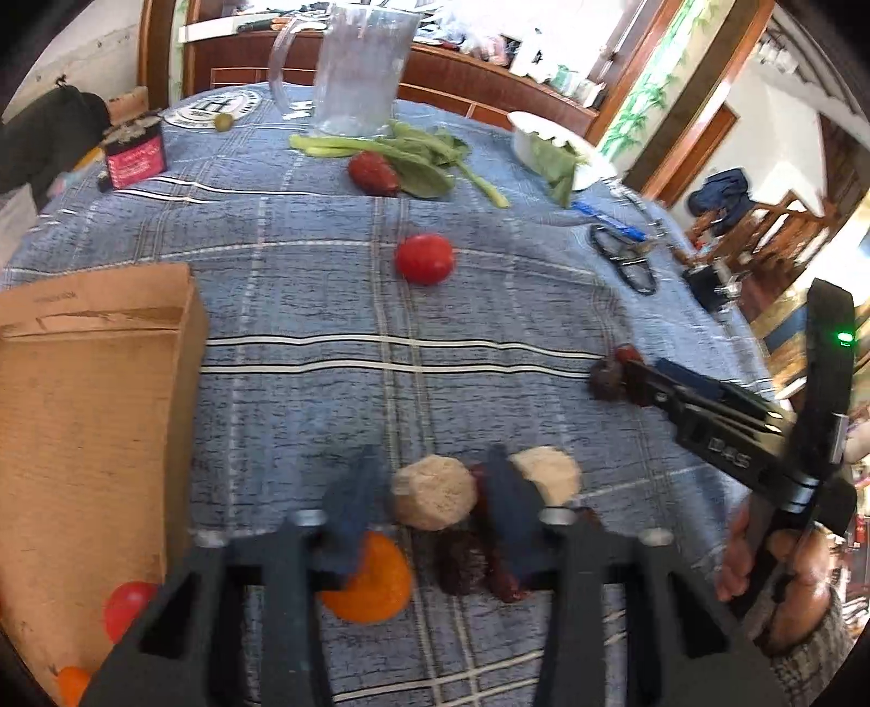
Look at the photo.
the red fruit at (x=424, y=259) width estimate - 3.2 cm.
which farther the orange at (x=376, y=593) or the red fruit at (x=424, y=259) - The red fruit.
